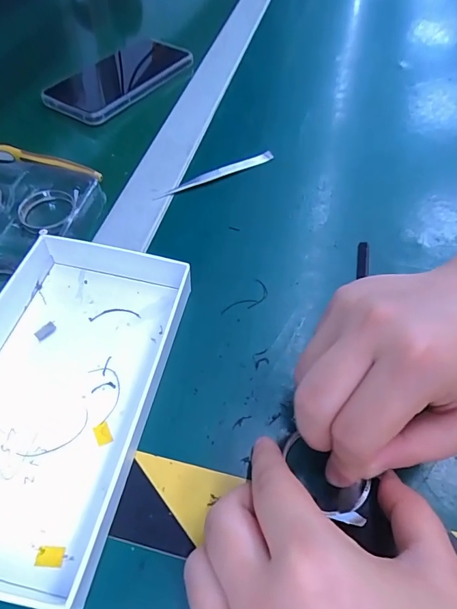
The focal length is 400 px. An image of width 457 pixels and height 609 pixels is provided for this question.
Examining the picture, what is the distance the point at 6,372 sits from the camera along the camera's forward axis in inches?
8.80

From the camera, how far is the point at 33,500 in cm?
18.9

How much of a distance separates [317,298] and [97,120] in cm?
28.3

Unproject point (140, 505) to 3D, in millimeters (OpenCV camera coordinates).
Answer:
(-42, 96, 191)

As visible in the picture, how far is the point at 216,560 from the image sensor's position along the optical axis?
14.7cm

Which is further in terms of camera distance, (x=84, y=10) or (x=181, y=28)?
(x=181, y=28)

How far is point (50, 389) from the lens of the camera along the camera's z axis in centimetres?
22.0

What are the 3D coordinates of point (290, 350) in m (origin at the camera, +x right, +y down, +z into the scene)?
(0.037, 0.028, 0.239)

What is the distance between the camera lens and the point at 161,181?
32.4 centimetres

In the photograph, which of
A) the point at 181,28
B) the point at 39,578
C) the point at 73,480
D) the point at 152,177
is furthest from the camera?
the point at 181,28

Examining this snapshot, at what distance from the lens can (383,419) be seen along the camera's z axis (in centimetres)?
15.1

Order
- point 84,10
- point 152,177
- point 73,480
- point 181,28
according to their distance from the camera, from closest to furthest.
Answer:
point 73,480, point 152,177, point 84,10, point 181,28

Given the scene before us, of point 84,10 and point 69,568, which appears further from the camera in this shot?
point 84,10

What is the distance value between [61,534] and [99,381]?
7.5 cm

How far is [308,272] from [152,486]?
6.50 inches

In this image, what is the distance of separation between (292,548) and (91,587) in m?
0.102

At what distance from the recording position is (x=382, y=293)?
0.589 ft

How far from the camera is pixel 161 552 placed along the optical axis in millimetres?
180

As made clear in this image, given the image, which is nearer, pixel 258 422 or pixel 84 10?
pixel 258 422

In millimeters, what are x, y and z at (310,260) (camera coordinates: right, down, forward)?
(58, -31, 282)

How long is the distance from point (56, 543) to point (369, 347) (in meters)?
0.162

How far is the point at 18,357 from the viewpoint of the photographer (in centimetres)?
23.0

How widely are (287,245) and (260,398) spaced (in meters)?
0.120
